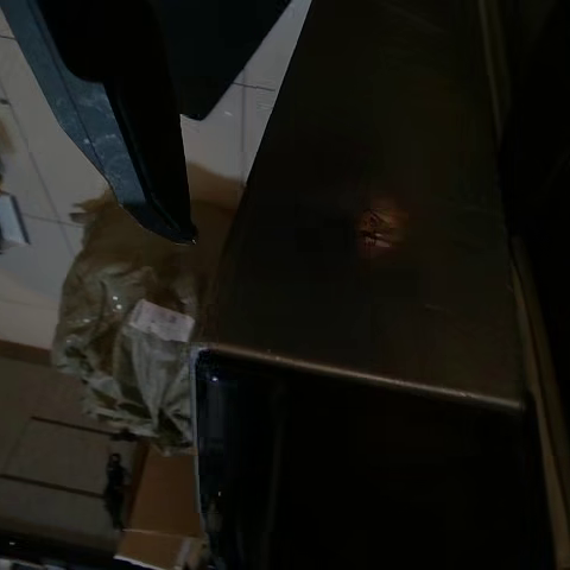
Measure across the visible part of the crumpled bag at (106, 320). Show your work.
Actual span: about 27.0 cm
Edge pixels: (58, 318), (194, 324)
Apparent span = sqrt((194 - 58)^2 + (324 - 318)^2) = 136 px
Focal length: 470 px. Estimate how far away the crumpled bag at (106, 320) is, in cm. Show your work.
Depth = focal length * actual span / apparent span = 470 * 27.0 / 136 = 93.3 cm
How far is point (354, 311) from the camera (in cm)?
6.6
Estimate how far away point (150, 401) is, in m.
0.929
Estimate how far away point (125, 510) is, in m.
1.028
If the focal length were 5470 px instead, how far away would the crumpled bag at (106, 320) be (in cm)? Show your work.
Depth = focal length * actual span / apparent span = 5470 * 27.0 / 136 = 1086.0 cm
